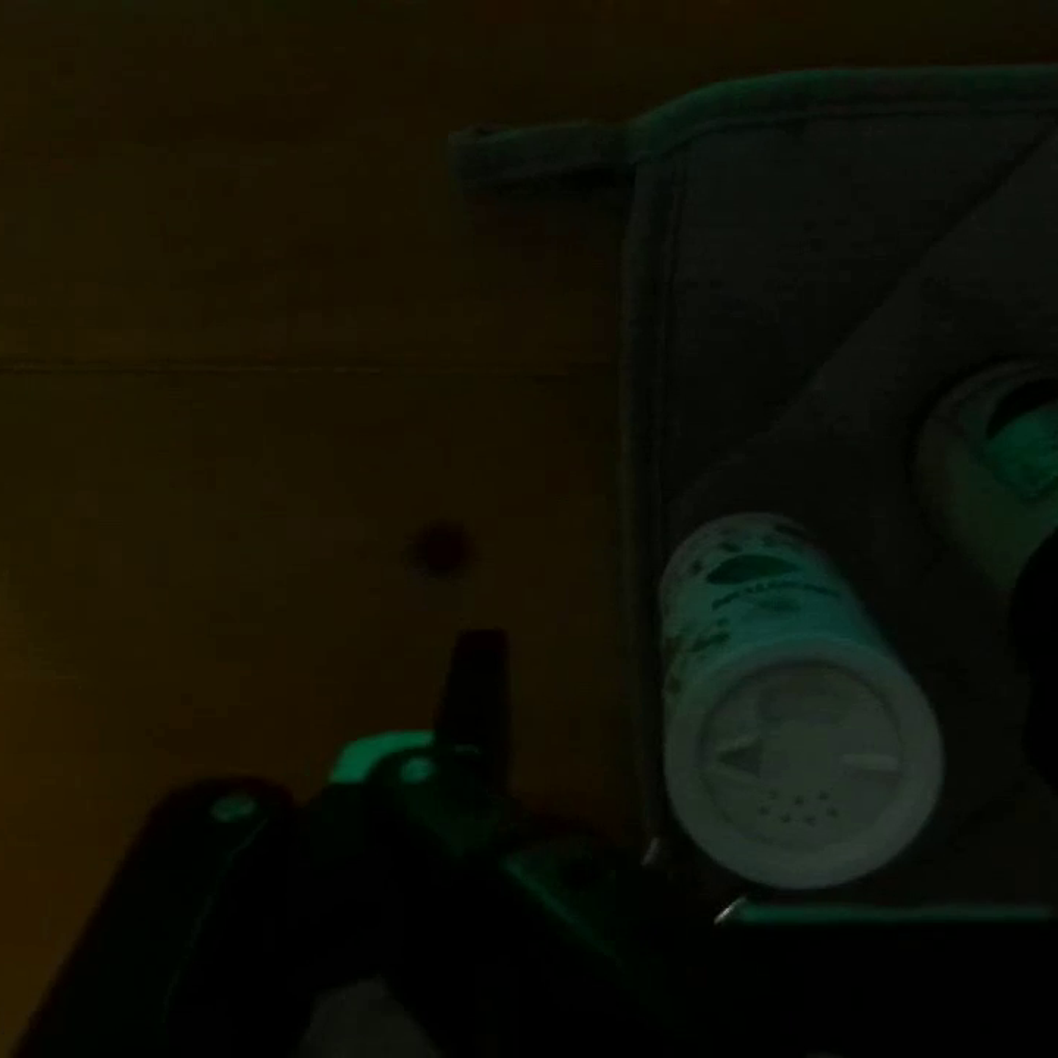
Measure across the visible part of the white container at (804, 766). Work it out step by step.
Physical size ≈ 3.9 cm
Edge pixels: (663, 704), (928, 698)
Size in the image = √((928 − 663)² + (704 − 698)²) = 265 px
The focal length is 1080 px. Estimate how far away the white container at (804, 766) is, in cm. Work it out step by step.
Depth = focal length × physical size ÷ size in the image = 1080 × 3.9 ÷ 265 = 15.9 cm
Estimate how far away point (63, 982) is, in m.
0.087
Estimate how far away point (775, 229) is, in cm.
22.9
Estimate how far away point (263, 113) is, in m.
0.234
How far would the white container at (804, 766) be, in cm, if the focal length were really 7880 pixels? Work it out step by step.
Depth = focal length × physical size ÷ size in the image = 7880 × 3.9 ÷ 265 = 116.0 cm
